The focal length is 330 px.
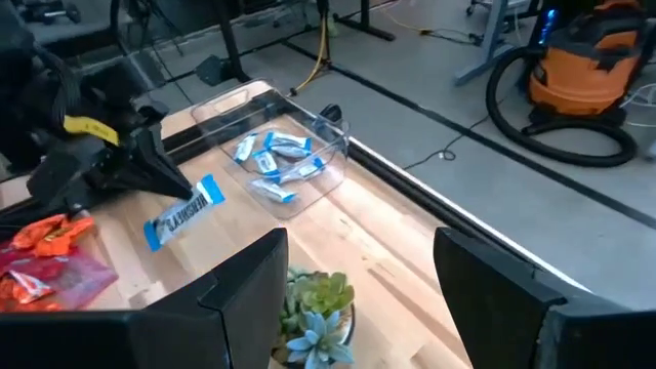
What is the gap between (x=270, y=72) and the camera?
9.195ft

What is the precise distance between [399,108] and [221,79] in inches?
59.05

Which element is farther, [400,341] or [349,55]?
[349,55]

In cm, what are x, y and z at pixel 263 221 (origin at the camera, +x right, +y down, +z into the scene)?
(-11.0, 5.9, 52.1)

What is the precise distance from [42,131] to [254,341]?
0.327 meters

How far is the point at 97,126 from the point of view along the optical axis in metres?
0.289

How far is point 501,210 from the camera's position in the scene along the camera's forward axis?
1.615 metres

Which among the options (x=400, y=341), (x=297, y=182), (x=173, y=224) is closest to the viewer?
(x=173, y=224)

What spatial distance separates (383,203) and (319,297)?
0.753ft

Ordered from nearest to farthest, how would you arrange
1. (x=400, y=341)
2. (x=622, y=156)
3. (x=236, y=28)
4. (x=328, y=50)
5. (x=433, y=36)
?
1. (x=400, y=341)
2. (x=622, y=156)
3. (x=328, y=50)
4. (x=433, y=36)
5. (x=236, y=28)

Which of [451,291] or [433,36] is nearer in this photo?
[451,291]

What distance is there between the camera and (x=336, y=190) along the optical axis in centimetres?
56.2

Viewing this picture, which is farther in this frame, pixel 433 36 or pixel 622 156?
pixel 433 36

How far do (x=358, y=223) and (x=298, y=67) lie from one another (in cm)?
259.9

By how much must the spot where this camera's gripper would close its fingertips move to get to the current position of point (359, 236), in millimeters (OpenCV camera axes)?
(26, 58, 383)

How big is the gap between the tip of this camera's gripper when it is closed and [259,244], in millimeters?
36

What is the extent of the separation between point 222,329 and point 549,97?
244.3 centimetres

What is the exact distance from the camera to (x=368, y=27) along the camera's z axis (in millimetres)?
3319

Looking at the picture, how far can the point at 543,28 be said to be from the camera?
7.697 ft

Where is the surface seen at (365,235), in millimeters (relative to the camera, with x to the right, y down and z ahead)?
(46, 75, 493)

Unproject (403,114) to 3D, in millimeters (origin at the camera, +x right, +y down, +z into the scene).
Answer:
(469, -477, 2263)

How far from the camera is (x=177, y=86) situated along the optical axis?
2756 millimetres

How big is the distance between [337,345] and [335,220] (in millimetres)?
231

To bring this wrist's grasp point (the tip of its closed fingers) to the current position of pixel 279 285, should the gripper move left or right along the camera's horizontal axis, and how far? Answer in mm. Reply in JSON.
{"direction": "left", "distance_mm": 26}

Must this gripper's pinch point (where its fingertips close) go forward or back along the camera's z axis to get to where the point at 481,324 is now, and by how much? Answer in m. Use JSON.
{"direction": "back", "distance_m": 0.031}

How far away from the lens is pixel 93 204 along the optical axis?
21.92 inches

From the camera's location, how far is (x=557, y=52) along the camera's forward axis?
1.907 m
